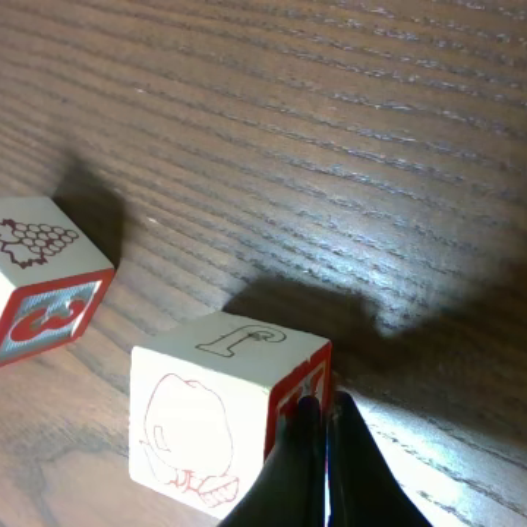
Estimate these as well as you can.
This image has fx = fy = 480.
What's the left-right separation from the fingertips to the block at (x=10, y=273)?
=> Left by 68 mm.
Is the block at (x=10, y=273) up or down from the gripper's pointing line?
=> Up.
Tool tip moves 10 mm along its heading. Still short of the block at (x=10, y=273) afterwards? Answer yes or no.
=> Yes.
